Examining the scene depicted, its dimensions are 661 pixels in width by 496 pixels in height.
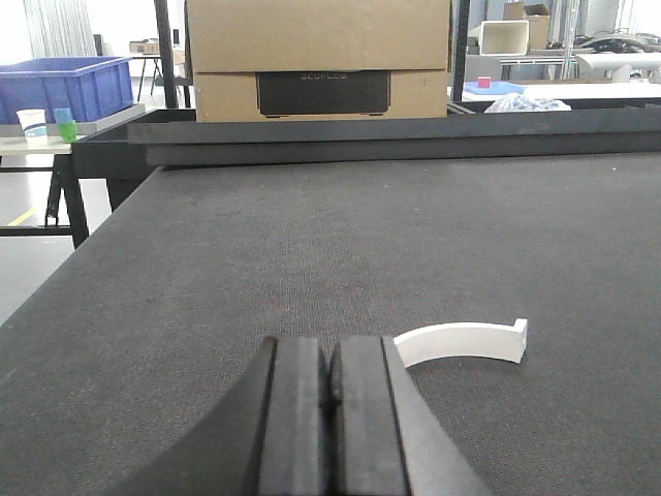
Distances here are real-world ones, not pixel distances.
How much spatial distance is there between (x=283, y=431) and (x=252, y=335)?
341 millimetres

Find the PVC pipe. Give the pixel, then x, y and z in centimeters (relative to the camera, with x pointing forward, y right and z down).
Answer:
[462,342], at (37.4, 10.4, 8.6)

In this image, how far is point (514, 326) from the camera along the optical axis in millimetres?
376

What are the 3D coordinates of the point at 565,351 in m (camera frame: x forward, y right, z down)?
(0.380, 0.182, 0.094)

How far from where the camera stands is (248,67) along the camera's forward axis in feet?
2.90

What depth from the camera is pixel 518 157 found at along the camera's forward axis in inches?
36.86

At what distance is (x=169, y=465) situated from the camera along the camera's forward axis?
2.77 inches

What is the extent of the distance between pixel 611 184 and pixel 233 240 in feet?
1.88

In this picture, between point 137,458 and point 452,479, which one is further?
point 137,458

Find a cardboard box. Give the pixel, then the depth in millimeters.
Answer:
[319, 47], 883 millimeters

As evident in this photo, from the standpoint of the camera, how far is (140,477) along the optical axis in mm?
68

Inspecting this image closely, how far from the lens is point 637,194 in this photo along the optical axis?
724 millimetres

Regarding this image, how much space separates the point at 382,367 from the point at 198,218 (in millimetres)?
603

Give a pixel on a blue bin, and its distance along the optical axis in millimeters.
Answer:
[65,87], 1374 millimeters

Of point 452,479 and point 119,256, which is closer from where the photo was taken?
point 452,479

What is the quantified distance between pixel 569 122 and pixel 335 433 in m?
0.98

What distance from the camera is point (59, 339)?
41.3 centimetres

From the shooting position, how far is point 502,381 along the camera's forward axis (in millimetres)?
350

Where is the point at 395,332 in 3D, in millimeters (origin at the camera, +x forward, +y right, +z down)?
(408, 60, 86)

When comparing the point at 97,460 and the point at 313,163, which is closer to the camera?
the point at 97,460
